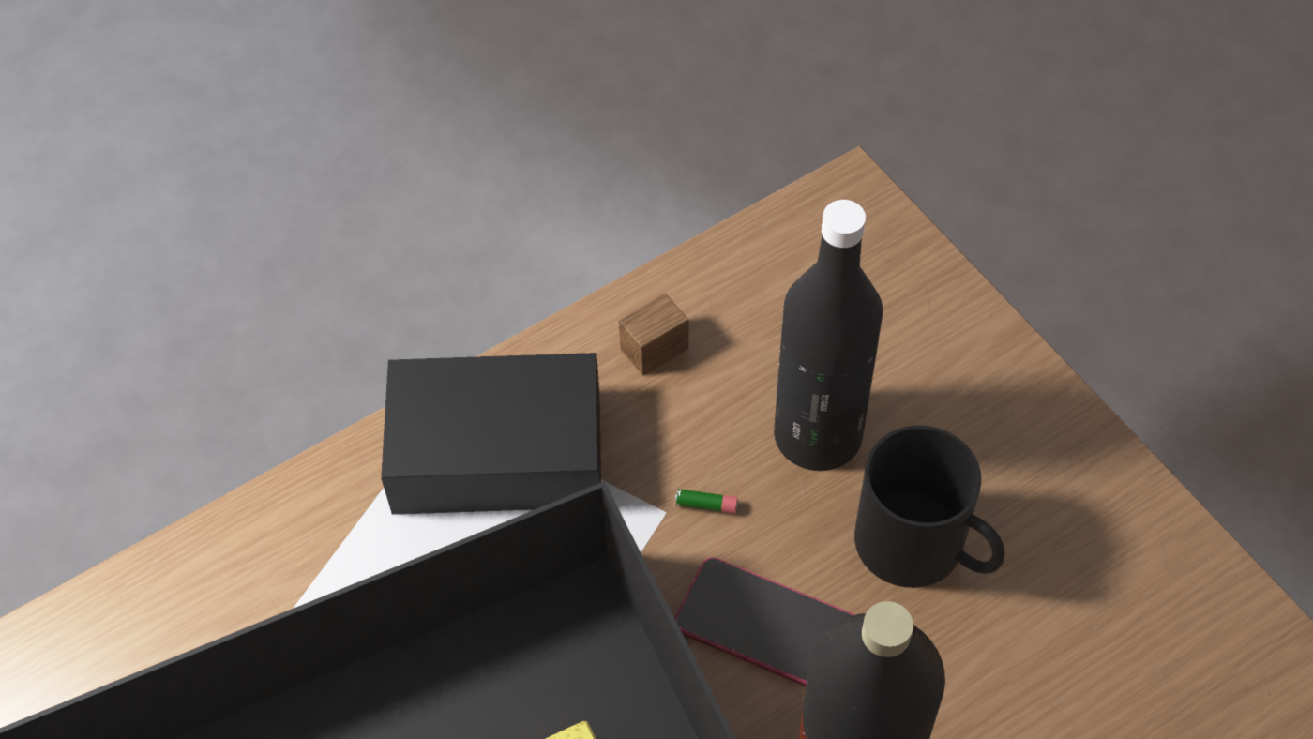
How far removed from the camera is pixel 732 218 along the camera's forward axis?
1648mm

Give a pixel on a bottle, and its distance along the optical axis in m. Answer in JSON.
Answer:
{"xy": [873, 679], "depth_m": 1.108}

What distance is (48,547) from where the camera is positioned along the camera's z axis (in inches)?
87.13

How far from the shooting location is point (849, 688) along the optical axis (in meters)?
1.120

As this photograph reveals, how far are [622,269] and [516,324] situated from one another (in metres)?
0.167

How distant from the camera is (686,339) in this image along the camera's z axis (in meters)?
1.557

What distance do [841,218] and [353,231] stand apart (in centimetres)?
132.7

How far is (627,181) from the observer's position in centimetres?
251.2

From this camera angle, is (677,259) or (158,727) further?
(677,259)

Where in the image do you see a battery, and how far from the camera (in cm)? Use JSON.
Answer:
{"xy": [706, 501], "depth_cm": 147.3}

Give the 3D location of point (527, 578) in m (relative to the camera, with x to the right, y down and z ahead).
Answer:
(-0.103, 0.167, 1.426)

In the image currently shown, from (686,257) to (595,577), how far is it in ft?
1.091

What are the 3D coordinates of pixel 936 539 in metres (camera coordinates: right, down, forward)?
(0.216, 0.131, 1.373)

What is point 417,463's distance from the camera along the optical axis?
143.9cm

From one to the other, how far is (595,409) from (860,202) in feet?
1.182

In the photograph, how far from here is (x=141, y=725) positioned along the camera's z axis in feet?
4.398

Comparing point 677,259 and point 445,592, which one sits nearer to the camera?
point 445,592

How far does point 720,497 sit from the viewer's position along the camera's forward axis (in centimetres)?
147.4

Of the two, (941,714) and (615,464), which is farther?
(615,464)
